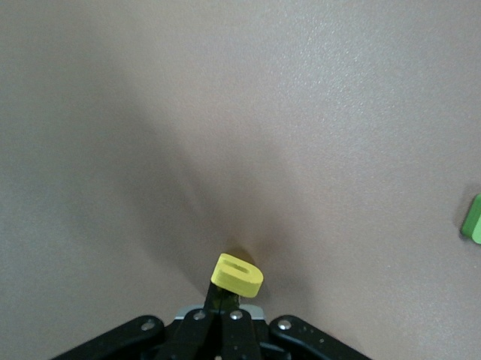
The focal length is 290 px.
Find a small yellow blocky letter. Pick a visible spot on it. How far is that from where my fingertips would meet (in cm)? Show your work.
Where the fingertips would meet: at (224, 293), depth ≈ 16.4 cm
Small yellow blocky letter: at (234, 275), depth ≈ 13.2 cm
Ahead = object depth - fingertip depth = 13.2 - 16.4 = -3.2 cm
Right of the fingertips ≈ 0.7 cm
Down from the fingertips ≈ -2.0 cm
Distance = √(ahead² + right² + down²) = √((-3.2)² + 0.7² + (-2.0)²) = 3.8 cm
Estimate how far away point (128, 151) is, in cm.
14.9
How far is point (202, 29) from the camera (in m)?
0.14
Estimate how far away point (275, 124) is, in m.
0.14
